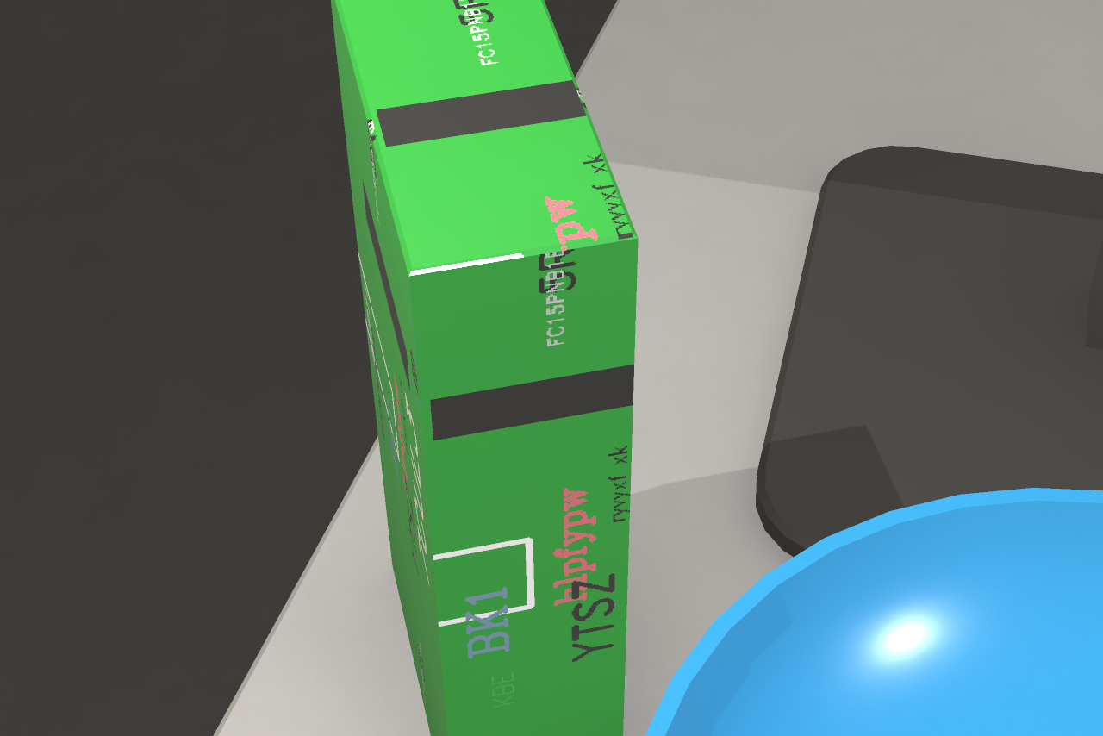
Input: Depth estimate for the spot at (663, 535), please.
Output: 51.6 centimetres
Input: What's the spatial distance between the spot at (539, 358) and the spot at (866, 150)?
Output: 29.8 centimetres
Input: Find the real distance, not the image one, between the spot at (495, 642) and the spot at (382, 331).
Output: 6.7 centimetres
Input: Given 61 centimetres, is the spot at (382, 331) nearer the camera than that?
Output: yes
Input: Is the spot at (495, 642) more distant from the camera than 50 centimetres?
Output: no
